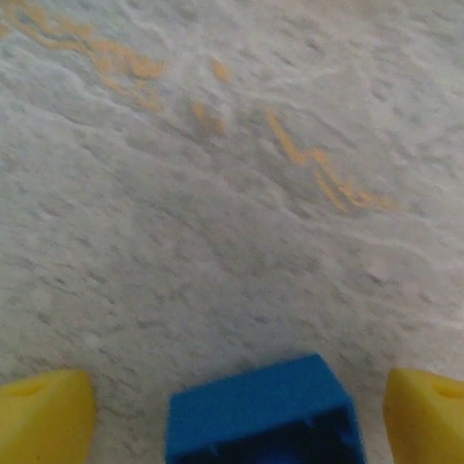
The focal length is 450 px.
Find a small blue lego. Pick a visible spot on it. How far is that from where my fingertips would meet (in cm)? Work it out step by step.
Where the fingertips would meet: pixel (237, 394), depth ≈ 9.3 cm
Small blue lego: pixel (262, 431), depth ≈ 7.7 cm
Forward = object depth − fingertip depth = 7.7 − 9.3 = -1.6 cm
Right of the fingertips ≈ 0.4 cm
Down from the fingertips ≈ 0.1 cm
Distance = √(forward² + right² + down²) = √((-1.6)² + 0.4² + 0.1²) = 1.7 cm
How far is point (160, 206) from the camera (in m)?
0.090
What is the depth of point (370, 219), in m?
0.094
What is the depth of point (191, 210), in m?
0.090
